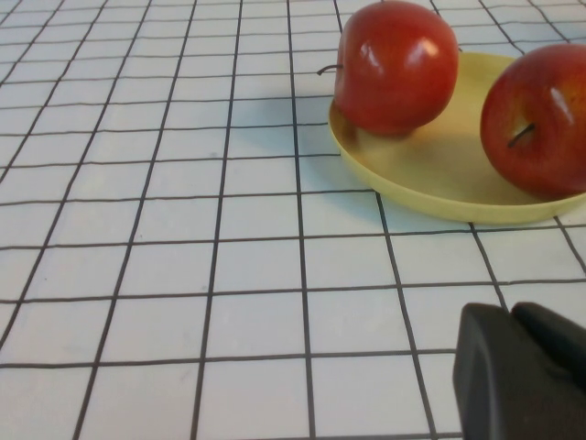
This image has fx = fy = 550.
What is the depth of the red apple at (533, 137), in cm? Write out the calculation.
Real size ≈ 7.7 cm
Edges: (533, 50), (533, 194)
Size in the image = 194 − 50 = 144 px
Depth = focal length × real size ÷ size in the image = 550 × 7.7 ÷ 144 = 29.4 cm
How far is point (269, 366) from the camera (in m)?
0.251
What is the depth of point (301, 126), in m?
0.399
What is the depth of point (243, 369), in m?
0.249
